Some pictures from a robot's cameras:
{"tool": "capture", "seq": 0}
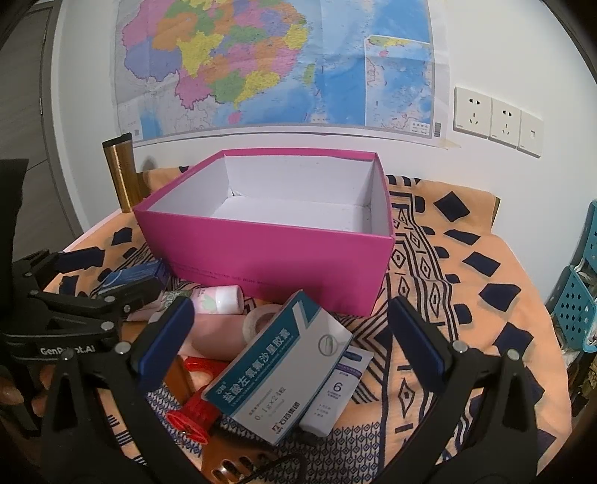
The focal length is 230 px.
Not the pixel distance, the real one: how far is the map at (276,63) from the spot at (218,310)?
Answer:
44.1 cm
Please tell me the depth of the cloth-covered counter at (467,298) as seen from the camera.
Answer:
21.4 cm
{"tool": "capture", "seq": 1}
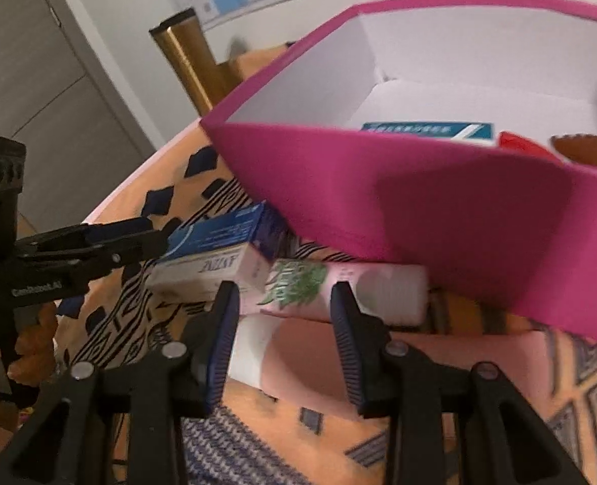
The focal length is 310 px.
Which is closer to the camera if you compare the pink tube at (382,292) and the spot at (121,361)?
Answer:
the pink tube at (382,292)
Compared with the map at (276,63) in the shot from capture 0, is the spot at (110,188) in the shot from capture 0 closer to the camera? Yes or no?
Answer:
no
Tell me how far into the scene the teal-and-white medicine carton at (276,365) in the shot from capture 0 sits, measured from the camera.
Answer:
14.6 cm
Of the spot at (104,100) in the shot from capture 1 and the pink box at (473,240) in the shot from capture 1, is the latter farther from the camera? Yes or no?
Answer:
no
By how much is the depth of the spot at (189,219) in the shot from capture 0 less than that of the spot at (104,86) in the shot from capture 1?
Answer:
84.1 cm
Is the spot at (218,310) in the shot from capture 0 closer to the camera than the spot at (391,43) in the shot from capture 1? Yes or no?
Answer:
yes
